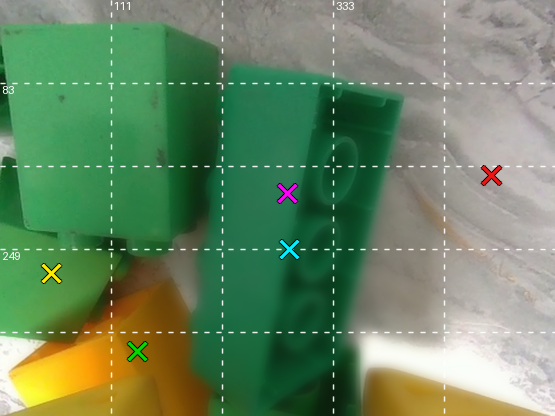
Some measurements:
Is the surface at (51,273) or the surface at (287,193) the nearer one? surface at (287,193)
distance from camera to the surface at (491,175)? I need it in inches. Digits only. 3.9
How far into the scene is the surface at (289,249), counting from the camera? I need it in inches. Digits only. 3.1
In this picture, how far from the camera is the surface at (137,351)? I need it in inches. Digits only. 3.6
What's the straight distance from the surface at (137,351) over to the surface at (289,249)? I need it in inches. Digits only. 1.7
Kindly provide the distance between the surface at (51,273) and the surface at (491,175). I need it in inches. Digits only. 4.0
